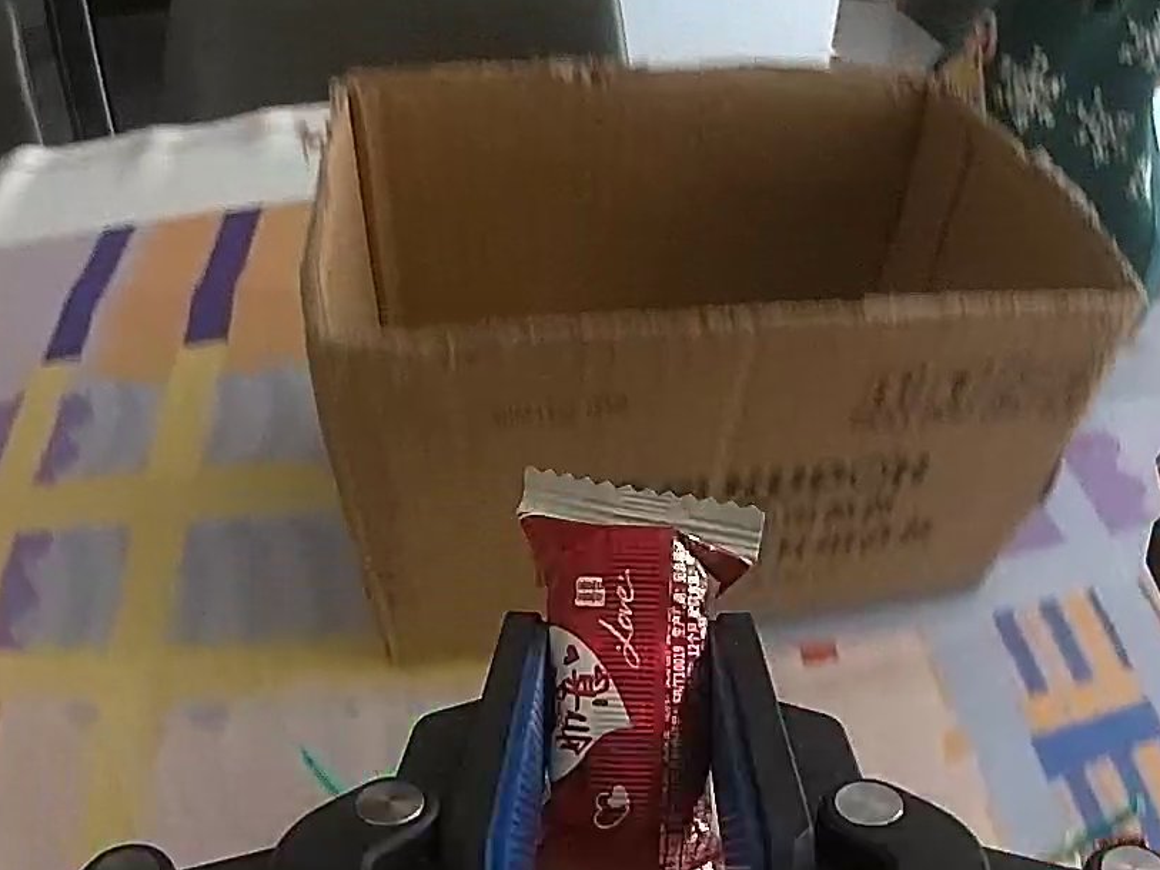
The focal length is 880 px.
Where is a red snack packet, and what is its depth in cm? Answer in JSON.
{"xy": [632, 564], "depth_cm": 11.9}
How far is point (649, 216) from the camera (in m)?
0.344
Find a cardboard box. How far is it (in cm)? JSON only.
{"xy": [806, 247], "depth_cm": 36.9}
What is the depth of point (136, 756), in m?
0.254
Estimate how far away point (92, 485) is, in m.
0.339
